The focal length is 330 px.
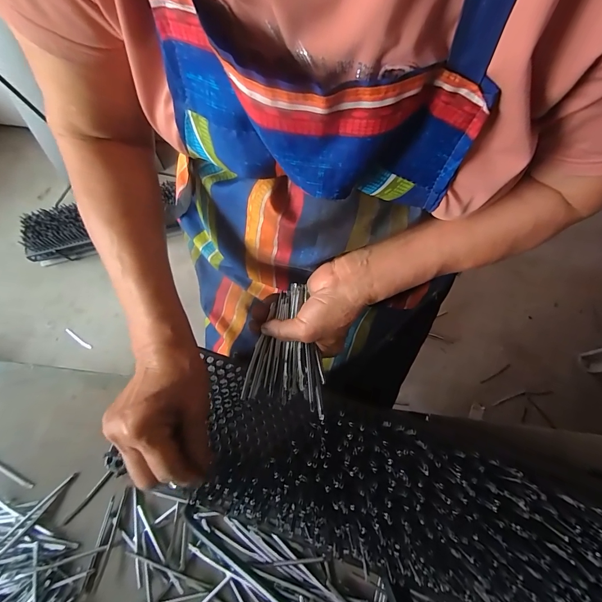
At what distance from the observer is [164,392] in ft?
0.848

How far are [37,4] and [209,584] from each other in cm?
54.4

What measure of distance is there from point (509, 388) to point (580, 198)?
2.648ft

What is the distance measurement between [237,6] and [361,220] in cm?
16.5

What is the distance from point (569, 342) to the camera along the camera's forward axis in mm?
892

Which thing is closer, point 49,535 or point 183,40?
point 183,40

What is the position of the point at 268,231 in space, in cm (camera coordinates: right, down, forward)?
(-2.9, -6.6, 30.5)

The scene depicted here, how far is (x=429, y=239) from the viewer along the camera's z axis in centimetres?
29.4

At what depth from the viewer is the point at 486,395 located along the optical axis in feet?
2.964

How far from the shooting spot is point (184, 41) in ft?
0.598

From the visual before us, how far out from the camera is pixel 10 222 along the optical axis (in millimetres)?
1131

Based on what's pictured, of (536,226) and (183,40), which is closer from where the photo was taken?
(183,40)

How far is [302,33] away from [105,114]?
0.204 m

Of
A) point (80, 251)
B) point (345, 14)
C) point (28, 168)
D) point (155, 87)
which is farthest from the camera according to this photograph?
point (28, 168)

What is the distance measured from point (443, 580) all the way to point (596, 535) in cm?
13.8

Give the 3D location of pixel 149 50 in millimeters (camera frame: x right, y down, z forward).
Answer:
(-93, -155, 201)

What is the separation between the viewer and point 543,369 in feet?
2.915

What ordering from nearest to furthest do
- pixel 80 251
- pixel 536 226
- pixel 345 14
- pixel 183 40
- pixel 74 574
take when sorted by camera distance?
1. pixel 345 14
2. pixel 183 40
3. pixel 536 226
4. pixel 74 574
5. pixel 80 251

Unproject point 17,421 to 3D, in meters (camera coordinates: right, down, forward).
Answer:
(-0.371, 0.157, 0.444)

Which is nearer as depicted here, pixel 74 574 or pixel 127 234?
pixel 127 234

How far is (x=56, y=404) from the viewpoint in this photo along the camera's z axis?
1.485 feet

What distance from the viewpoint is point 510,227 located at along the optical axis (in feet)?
0.906

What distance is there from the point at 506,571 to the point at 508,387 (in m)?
0.746
